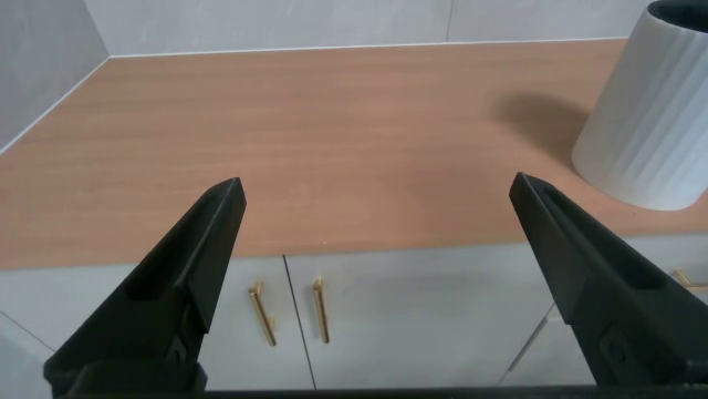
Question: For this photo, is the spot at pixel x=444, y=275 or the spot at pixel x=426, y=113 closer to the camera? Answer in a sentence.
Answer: Of the spot at pixel x=444, y=275 and the spot at pixel x=426, y=113, the one in front from the camera's view is the spot at pixel x=444, y=275.

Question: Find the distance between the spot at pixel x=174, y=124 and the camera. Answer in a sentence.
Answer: Along the camera's viewing axis, the spot at pixel x=174, y=124 is 598 millimetres out.

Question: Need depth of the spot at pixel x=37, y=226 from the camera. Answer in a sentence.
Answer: Seen from the camera, the spot at pixel x=37, y=226 lies at a depth of 434 millimetres.

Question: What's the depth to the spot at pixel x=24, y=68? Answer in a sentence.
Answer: Along the camera's viewing axis, the spot at pixel x=24, y=68 is 606 millimetres out.

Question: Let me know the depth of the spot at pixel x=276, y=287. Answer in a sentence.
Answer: Relative to the camera, the spot at pixel x=276, y=287 sits at a depth of 479 millimetres.

